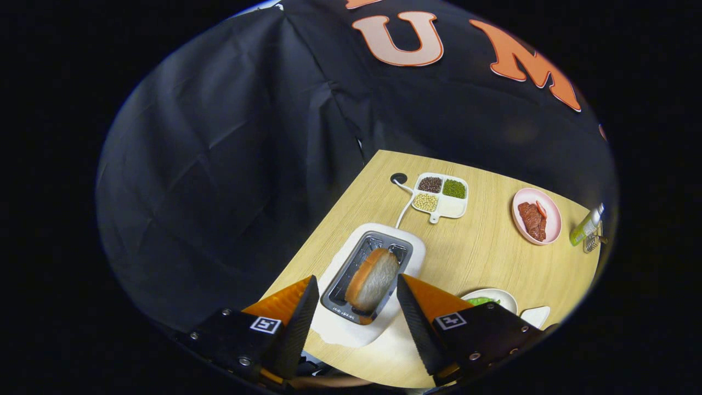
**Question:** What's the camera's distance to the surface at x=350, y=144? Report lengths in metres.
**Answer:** 0.887 metres or so.

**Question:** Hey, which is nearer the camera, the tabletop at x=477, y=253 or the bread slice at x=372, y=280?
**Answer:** The bread slice, by the look of it.

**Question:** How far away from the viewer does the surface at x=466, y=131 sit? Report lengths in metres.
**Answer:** I'd say 0.514 metres.

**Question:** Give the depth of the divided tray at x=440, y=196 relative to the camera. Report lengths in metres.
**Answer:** Depth: 0.455 metres.

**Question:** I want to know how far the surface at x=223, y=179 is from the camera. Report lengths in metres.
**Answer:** 0.525 metres.

